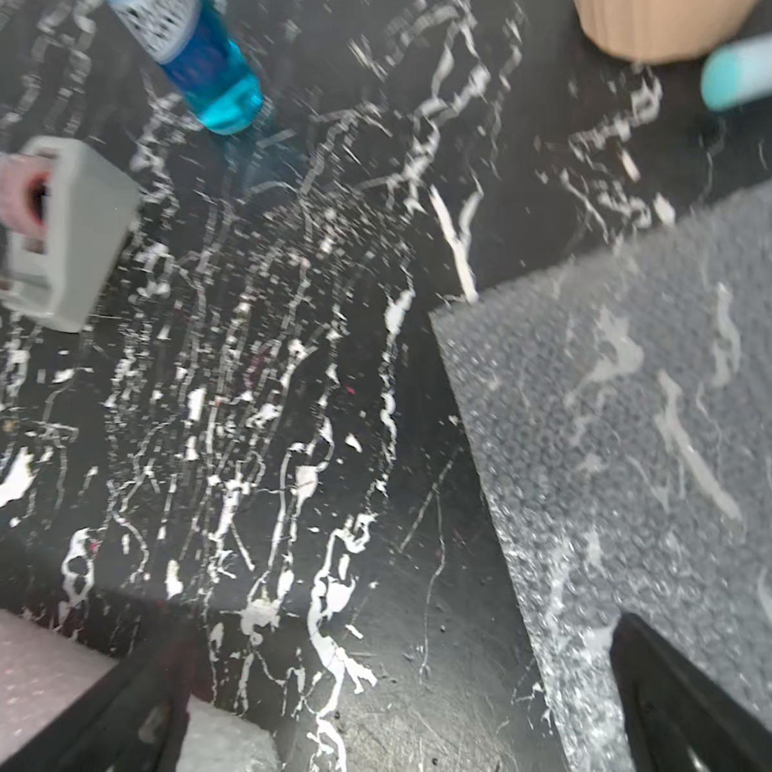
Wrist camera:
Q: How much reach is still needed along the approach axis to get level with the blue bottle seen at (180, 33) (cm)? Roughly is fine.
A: 26 cm
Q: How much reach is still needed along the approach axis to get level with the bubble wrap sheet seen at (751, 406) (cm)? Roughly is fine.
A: 13 cm
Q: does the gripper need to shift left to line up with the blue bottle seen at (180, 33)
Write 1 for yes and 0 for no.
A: 1
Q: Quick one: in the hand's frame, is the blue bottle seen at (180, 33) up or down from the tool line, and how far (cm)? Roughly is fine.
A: 15 cm up
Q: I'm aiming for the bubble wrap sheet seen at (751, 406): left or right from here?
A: Right
